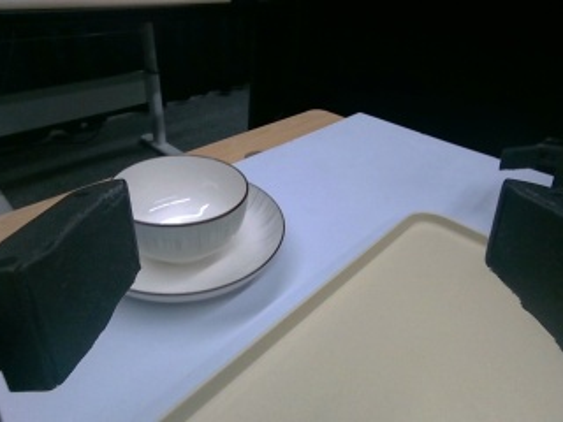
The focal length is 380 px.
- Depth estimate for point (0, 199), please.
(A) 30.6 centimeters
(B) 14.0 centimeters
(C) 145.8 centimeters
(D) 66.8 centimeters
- C
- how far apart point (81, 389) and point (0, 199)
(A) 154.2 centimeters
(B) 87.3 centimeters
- A
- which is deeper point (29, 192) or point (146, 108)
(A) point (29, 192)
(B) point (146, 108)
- B
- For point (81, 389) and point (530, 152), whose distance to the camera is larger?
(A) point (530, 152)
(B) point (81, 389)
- A
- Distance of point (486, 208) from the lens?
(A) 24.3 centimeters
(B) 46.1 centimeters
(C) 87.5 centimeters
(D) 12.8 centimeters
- B
